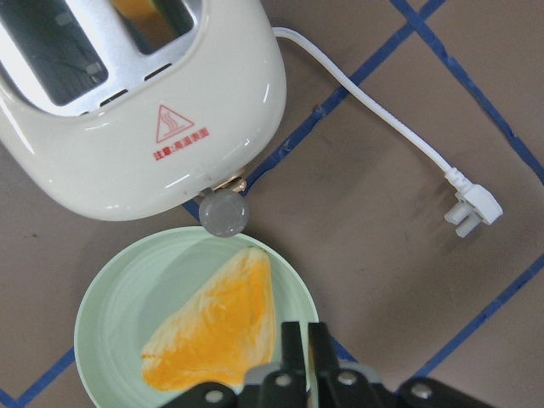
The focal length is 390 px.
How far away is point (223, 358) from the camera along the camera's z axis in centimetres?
29.8

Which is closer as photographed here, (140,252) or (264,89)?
(264,89)

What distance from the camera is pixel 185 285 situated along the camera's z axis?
33.4 centimetres

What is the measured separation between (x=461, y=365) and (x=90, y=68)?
38.2cm

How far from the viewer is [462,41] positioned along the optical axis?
32.3cm

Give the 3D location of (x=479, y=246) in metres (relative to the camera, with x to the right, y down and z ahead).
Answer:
(0.181, 0.040, 0.349)

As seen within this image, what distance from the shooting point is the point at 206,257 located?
33.1 centimetres

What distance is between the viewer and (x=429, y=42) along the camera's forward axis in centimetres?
32.2

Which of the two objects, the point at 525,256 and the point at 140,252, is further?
the point at 525,256

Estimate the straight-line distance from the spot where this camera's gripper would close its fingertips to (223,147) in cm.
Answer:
9.0

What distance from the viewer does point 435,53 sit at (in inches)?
12.74

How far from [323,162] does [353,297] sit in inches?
4.81

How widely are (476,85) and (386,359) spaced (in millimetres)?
253

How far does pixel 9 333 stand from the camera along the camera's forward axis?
0.335 m

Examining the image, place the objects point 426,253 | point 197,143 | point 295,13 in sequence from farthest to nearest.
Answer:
point 426,253 → point 295,13 → point 197,143

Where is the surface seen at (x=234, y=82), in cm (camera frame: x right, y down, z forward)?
(-1.8, -5.0, 16.5)

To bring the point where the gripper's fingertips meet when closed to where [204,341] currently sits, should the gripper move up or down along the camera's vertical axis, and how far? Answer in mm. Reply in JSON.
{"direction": "down", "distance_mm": 45}

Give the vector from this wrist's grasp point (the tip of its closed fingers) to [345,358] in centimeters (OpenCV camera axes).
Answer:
(5.1, 8.2, 19.6)

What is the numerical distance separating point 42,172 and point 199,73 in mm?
80

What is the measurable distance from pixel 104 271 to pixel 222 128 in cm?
19.7

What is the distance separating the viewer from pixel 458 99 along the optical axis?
12.99 inches

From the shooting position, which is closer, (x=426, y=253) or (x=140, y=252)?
(x=140, y=252)

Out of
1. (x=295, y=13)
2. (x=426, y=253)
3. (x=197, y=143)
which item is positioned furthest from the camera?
(x=426, y=253)

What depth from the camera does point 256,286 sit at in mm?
303

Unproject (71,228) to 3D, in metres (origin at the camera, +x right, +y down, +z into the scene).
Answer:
(-0.171, 0.022, 0.326)

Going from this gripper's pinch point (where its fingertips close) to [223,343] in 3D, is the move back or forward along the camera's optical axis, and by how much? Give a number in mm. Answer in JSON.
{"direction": "forward", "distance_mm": 135}

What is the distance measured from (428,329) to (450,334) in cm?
2.1
